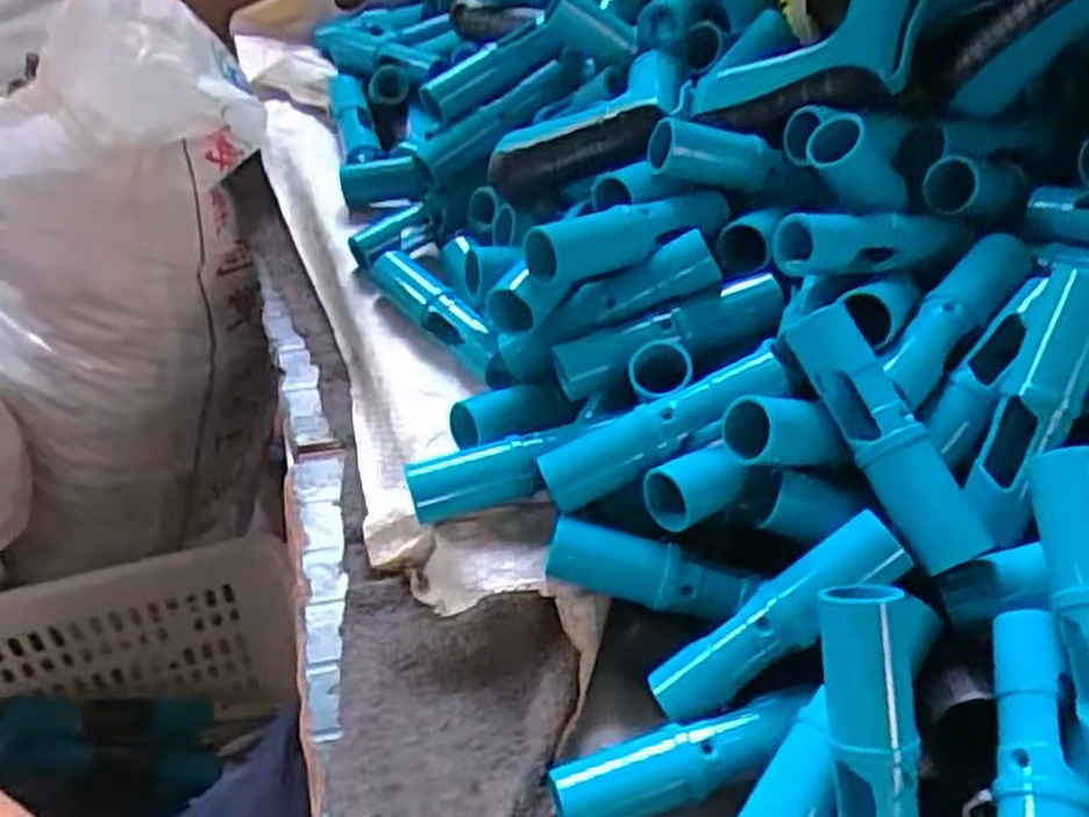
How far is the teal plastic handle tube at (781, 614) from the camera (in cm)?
39.0
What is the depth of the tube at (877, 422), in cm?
39.2
